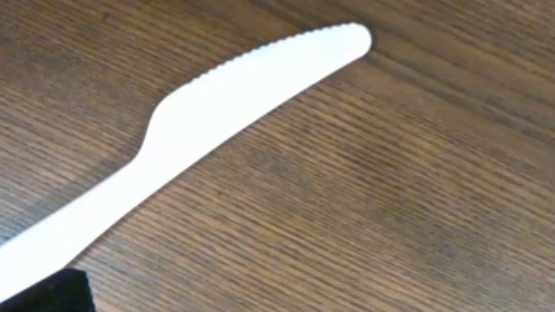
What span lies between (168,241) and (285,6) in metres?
0.085

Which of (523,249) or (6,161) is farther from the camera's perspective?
(6,161)

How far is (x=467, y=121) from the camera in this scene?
155 mm

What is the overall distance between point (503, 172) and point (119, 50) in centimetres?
13.1

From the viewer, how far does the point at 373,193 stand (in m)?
0.159

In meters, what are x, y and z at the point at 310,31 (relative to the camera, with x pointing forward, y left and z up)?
(0.161, -0.011, 0.041)

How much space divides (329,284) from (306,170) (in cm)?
3.7

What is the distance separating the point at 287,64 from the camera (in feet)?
0.524

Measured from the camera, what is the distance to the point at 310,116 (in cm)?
16.1

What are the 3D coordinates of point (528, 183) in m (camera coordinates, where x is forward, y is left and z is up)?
(0.153, -0.080, -0.009)

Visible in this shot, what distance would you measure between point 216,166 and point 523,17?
111 millimetres

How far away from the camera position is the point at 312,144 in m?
0.162

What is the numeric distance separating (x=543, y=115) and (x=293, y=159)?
0.269ft

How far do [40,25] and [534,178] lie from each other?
16.9 centimetres

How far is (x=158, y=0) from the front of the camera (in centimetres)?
16.7

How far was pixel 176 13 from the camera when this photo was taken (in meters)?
0.167

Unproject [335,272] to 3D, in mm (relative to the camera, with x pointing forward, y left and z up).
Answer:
(162, -19, -37)

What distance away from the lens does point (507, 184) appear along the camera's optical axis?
15.4cm

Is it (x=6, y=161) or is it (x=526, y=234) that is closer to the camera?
(x=526, y=234)

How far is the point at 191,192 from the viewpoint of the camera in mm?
167
